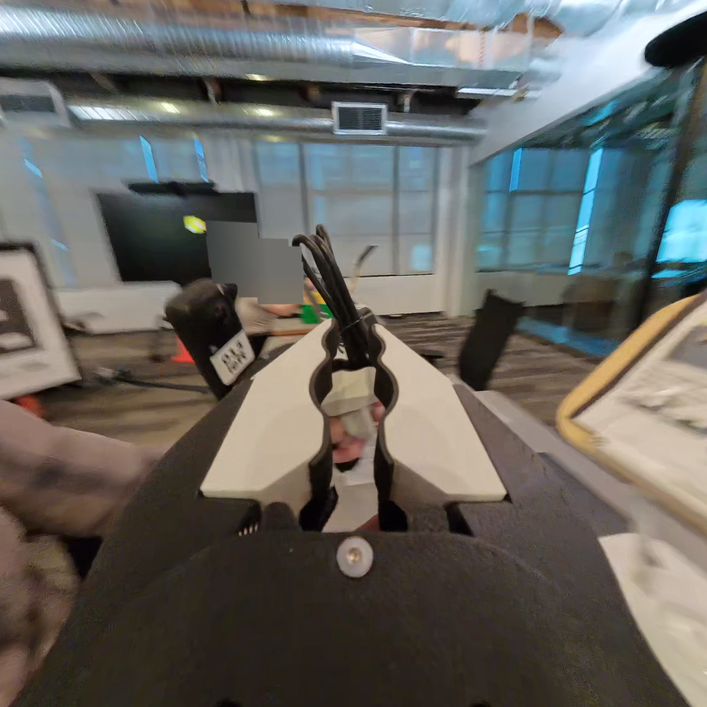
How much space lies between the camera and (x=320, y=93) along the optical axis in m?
3.935

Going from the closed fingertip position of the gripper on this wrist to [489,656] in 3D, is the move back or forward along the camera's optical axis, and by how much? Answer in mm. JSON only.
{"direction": "back", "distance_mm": 113}

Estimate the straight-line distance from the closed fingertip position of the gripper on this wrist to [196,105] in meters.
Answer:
4.896

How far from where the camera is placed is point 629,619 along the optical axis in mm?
46

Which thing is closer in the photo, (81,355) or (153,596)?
(153,596)

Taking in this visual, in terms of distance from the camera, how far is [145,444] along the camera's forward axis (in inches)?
80.25

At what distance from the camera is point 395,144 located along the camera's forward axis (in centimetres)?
472.9

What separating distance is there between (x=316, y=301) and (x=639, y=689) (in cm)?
175.9

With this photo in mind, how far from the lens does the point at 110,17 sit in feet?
7.196

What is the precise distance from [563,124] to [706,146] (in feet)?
4.761

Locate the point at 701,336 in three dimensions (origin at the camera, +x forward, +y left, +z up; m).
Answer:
(0.315, -0.369, 0.018)

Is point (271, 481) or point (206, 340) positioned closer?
point (271, 481)

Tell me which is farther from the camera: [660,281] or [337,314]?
[660,281]

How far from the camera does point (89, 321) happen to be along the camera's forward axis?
14.352ft

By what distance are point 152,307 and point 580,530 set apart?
5374mm

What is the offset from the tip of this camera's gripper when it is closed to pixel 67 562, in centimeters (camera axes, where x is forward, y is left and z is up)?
(31.3, 44.9, -34.2)

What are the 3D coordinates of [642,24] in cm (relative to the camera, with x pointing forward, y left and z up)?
(223.7, -217.6, 247.9)

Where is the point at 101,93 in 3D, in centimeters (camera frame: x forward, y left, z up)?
(353.6, 300.0, 310.1)

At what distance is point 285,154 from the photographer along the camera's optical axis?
453.1 cm

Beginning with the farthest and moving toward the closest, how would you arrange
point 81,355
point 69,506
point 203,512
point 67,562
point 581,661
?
point 81,355, point 67,562, point 69,506, point 203,512, point 581,661

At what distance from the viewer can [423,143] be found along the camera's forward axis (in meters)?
4.551

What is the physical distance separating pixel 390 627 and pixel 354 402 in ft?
0.461

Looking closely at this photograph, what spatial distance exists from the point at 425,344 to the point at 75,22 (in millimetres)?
4154

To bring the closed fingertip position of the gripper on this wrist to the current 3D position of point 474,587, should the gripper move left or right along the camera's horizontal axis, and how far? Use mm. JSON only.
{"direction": "right", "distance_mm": 18}

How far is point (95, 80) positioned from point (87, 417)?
13.205 feet

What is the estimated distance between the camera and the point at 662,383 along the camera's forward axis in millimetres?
314

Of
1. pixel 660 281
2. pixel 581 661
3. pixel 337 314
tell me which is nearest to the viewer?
pixel 581 661
